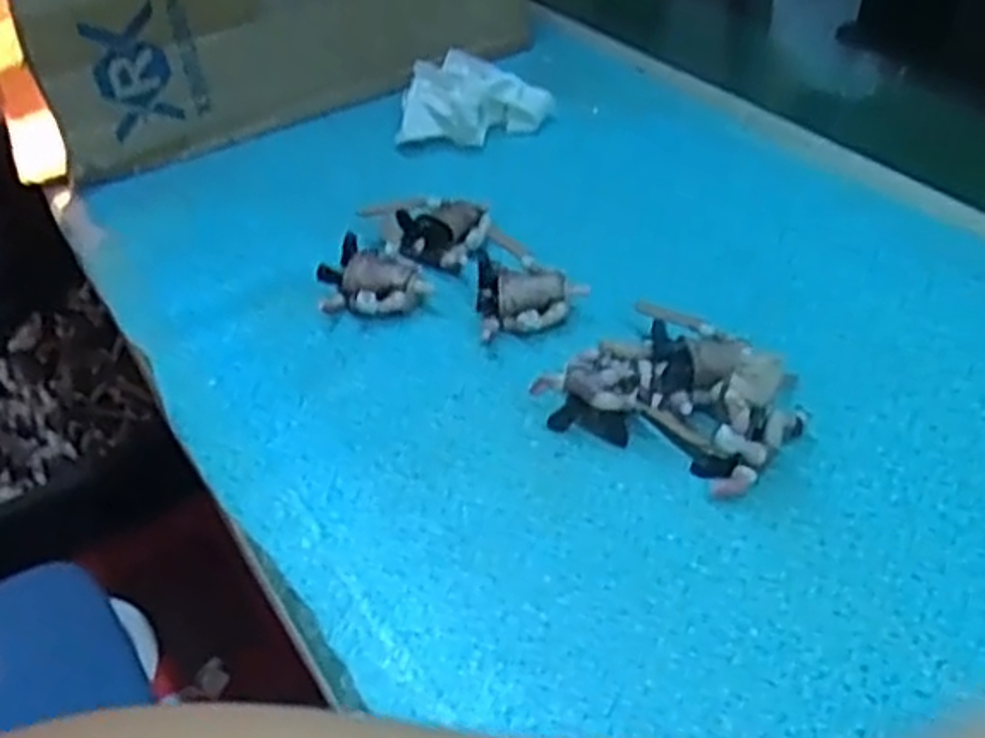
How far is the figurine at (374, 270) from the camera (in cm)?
57.0
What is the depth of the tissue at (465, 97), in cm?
71.9
